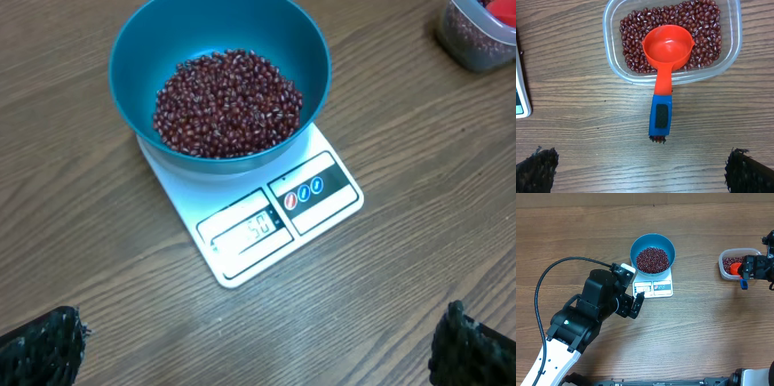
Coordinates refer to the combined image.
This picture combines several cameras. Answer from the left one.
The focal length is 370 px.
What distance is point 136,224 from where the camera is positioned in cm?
34.1

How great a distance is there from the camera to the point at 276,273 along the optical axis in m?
0.328

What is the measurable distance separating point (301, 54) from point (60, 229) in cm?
26.6

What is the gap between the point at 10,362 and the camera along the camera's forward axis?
2.80 inches

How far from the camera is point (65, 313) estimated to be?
0.091 m

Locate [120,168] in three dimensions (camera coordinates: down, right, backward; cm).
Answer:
(-2.4, -13.2, -36.2)

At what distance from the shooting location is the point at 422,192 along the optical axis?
1.180 ft

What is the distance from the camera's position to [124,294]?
318 mm

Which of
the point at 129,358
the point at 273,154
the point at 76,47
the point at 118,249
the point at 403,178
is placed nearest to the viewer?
the point at 273,154

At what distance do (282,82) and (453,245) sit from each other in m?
0.219

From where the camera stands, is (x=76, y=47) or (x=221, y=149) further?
(x=76, y=47)

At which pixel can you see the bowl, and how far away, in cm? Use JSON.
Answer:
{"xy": [155, 43], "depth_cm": 32.3}

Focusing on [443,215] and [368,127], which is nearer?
[443,215]

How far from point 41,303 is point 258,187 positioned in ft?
0.684

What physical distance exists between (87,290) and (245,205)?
15.4 centimetres

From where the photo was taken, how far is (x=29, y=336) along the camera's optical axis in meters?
0.077

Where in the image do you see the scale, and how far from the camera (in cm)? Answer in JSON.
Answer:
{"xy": [266, 208], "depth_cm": 32.9}

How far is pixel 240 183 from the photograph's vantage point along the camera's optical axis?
0.334 m

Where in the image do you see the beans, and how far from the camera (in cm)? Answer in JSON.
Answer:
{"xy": [227, 102], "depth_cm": 32.4}

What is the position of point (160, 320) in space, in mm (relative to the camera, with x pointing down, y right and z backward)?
(107, -81, -312)
